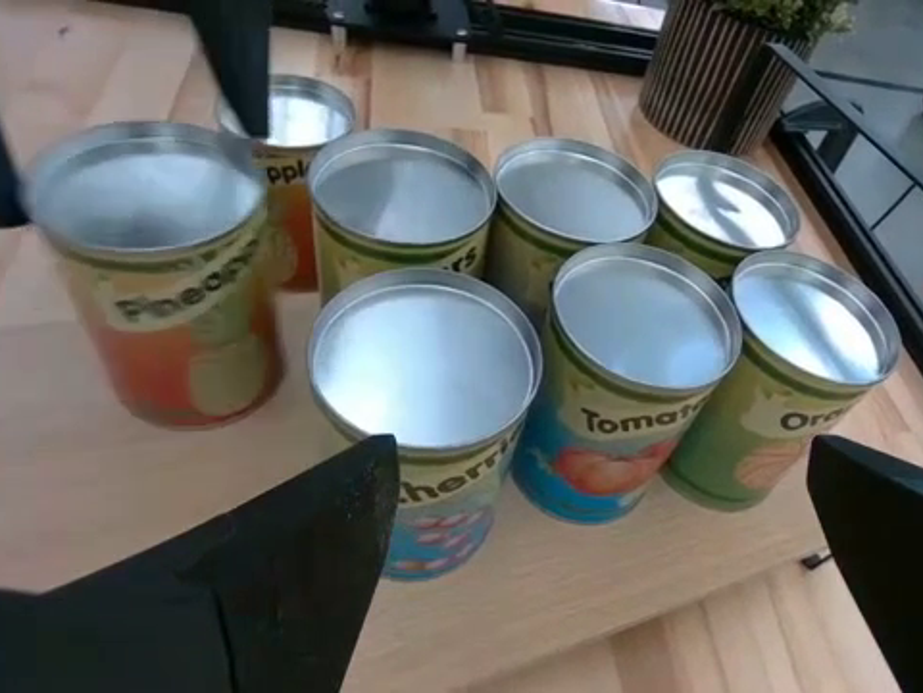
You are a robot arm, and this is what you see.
[INFO] the orange pineapple-labelled can depth value: 19.6 centimetres.
[INFO] the orange pineapple-labelled can real width: 6.8 centimetres.
[INFO] the orange pineapple-labelled can major axis length: 11.8 centimetres.
